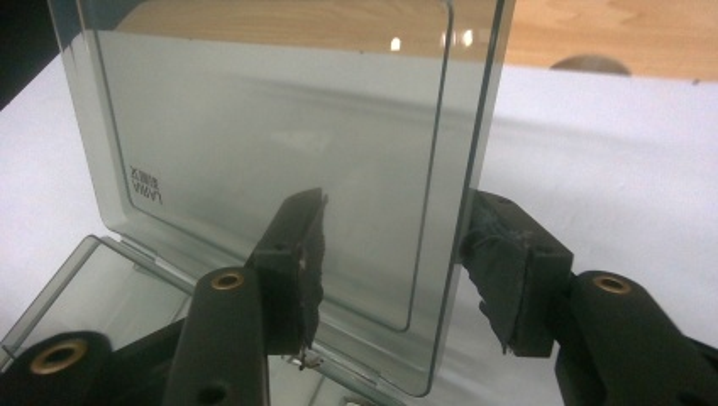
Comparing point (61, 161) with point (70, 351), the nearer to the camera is point (70, 351).
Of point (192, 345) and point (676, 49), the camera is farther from point (676, 49).
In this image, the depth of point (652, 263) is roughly 155 mm.
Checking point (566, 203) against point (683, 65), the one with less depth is point (566, 203).
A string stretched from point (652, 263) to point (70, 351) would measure 196 mm.
